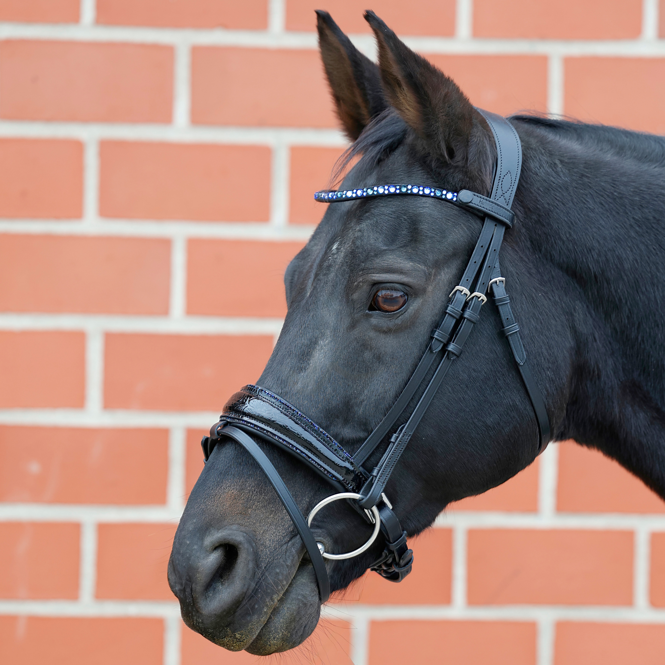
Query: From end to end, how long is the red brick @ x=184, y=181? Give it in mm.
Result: approx. 242 millimeters
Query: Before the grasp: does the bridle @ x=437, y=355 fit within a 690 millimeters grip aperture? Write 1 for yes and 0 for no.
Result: 1
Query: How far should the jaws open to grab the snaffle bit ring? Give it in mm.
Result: approx. 70 millimeters
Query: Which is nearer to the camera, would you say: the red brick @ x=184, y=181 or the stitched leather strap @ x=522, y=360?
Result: the stitched leather strap
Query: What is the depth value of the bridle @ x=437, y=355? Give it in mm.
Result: approx. 909 millimeters
